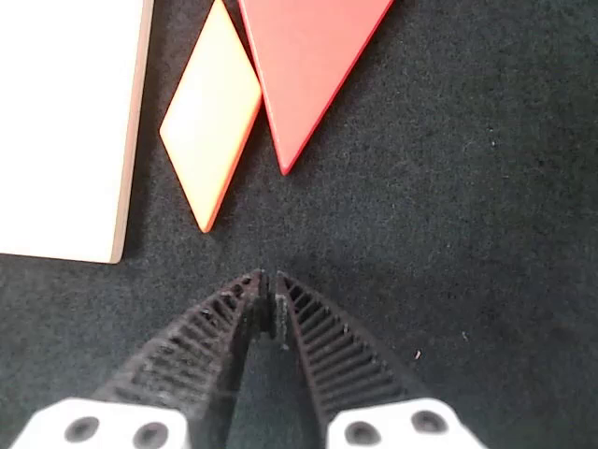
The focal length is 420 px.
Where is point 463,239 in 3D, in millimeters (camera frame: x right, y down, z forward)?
(55, 7, 136)

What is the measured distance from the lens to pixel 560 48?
14.1 centimetres

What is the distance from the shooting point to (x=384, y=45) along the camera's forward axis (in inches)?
5.51

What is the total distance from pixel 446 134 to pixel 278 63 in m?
0.058

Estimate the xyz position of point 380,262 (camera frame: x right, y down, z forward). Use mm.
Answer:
(28, 14, 136)

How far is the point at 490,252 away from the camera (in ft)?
0.449

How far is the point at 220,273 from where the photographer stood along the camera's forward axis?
134 millimetres

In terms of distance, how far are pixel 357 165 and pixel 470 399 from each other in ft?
0.270

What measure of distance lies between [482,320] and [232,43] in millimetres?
116

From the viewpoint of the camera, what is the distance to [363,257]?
136 millimetres

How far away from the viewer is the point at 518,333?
0.136 metres

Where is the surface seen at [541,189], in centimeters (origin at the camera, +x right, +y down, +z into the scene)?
(8.0, -0.9, 13.7)

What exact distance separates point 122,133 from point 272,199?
0.169 feet

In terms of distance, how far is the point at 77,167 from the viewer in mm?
134

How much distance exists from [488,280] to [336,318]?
0.199 feet

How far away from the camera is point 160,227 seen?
0.442ft

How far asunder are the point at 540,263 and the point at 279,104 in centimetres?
9.7

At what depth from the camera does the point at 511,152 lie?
0.453 ft
